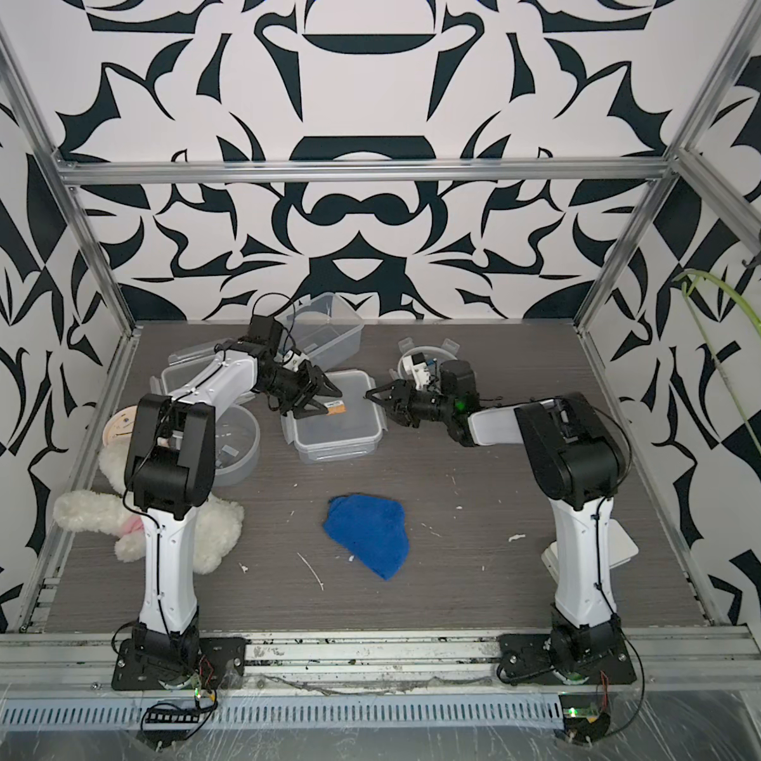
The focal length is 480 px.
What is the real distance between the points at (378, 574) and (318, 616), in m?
0.123
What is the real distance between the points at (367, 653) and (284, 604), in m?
0.157
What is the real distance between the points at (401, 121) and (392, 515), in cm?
72.4
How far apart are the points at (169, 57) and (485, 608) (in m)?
1.064
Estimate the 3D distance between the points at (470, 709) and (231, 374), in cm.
61.0
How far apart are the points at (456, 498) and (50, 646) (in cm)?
74.2
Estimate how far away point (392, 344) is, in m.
1.170
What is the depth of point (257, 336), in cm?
84.3
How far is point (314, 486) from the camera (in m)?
0.949
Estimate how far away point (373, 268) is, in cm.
115.0
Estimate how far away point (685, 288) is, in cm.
89.5
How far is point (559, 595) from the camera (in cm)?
67.8
